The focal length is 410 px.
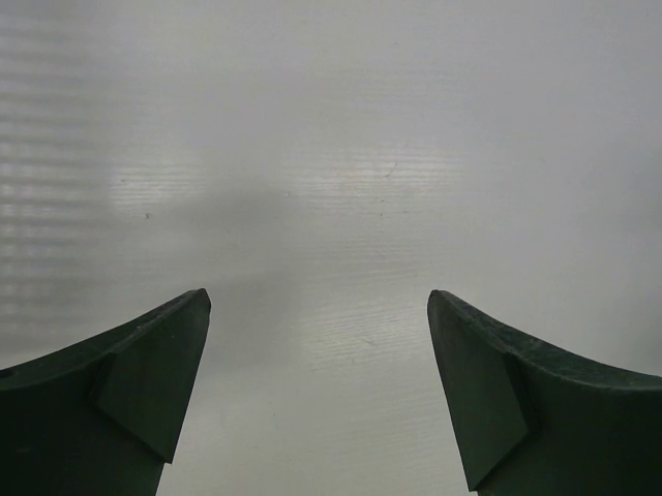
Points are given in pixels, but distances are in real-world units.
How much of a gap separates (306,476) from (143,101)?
0.833 ft

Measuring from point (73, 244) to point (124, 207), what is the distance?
33 millimetres

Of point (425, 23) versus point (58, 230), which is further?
point (425, 23)

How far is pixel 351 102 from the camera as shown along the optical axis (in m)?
0.25

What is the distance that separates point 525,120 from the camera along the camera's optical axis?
0.29 m

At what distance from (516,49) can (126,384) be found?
0.31m

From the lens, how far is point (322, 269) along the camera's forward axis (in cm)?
25.7

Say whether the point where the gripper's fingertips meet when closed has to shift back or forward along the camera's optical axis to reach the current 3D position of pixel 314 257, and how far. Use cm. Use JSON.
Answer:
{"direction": "forward", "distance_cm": 10.6}

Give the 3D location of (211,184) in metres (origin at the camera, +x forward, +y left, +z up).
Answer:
(0.233, 0.071, 0.040)

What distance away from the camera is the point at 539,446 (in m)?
0.07

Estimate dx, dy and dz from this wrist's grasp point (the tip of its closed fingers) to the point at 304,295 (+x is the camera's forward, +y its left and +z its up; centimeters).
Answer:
(10.6, 1.3, -1.0)

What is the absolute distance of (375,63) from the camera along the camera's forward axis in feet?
0.83

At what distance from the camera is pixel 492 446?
3.61 inches

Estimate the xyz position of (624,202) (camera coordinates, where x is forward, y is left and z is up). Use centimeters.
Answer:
(32.4, -23.5, 4.2)

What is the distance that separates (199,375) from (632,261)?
34.9 cm

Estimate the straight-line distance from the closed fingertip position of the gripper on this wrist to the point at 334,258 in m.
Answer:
0.11

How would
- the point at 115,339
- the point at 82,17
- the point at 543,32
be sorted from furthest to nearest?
1. the point at 543,32
2. the point at 82,17
3. the point at 115,339

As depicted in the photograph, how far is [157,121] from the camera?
221mm

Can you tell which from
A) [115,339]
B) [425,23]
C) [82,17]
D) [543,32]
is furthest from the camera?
[543,32]

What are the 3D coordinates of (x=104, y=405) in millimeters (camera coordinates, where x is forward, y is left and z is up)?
(81, 46, -31)

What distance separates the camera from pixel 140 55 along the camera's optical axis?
215 mm

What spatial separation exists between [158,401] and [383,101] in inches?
8.56

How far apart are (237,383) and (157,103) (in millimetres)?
170

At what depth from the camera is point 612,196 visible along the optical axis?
1.051 ft

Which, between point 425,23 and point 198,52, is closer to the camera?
point 198,52

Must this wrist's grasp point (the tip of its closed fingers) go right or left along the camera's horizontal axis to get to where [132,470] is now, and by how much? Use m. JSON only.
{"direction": "left", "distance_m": 0.041}
